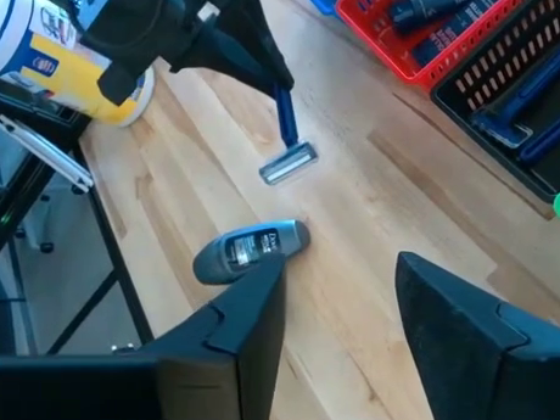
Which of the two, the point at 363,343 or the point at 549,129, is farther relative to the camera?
the point at 363,343

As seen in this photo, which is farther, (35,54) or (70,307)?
(70,307)

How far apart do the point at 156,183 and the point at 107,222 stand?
0.105m

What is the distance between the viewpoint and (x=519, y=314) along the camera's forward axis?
0.218 ft

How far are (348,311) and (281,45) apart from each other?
0.296 metres

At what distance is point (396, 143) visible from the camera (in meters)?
0.332

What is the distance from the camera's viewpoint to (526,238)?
25.8 cm

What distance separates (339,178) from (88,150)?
461 mm

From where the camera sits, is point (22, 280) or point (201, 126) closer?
point (201, 126)

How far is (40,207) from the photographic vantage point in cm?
264.9

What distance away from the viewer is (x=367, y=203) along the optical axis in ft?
1.104

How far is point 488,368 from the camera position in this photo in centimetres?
6.1

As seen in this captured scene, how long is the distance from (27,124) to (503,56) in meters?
0.641

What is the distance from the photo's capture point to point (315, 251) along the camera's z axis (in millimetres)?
357

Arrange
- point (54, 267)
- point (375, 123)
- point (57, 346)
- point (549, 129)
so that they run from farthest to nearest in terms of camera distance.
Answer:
point (54, 267)
point (57, 346)
point (375, 123)
point (549, 129)

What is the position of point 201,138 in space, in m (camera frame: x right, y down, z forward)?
(-0.093, -0.087, 0.487)

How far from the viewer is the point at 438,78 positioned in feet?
0.913

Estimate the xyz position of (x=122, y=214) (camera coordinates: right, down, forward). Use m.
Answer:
(-0.210, 0.006, 0.551)

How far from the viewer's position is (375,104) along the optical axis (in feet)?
1.159

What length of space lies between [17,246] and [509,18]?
313.5 centimetres

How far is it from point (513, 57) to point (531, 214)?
11.2cm

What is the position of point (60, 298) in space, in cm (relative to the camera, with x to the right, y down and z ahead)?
(-119.8, 48.8, 227.3)

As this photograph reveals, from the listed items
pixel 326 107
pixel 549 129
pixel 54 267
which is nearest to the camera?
pixel 549 129
